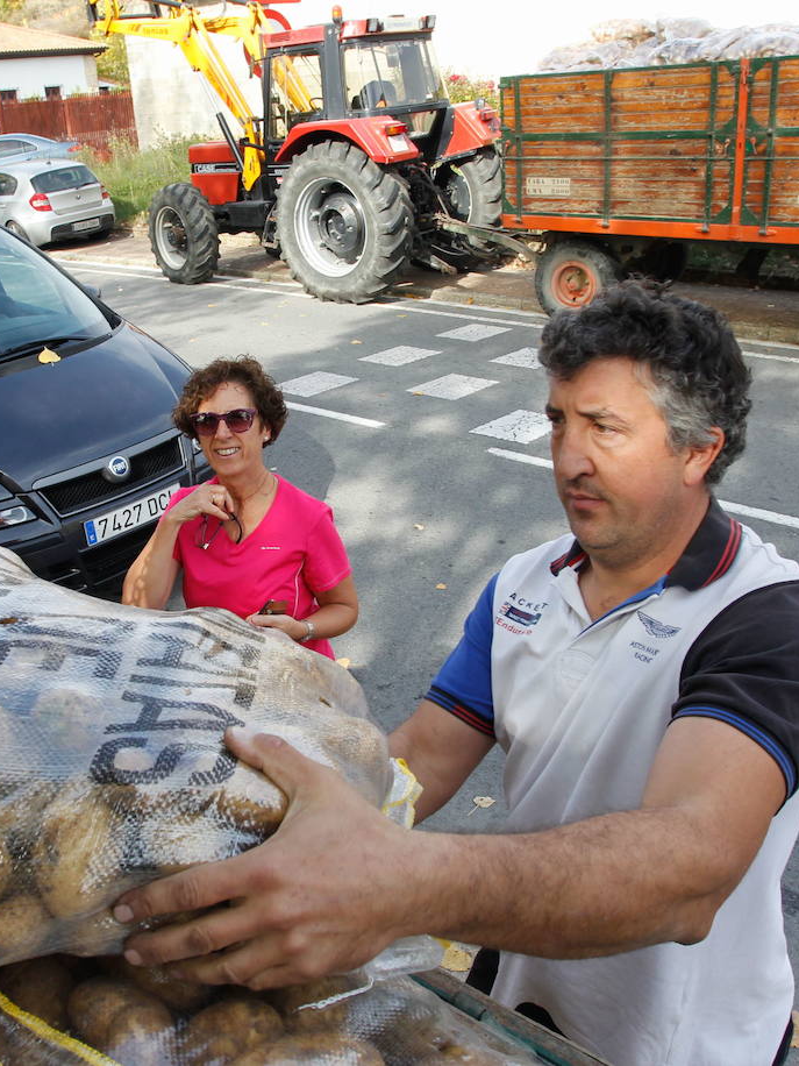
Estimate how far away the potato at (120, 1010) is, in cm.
126.5
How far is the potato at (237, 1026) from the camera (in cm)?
122.9
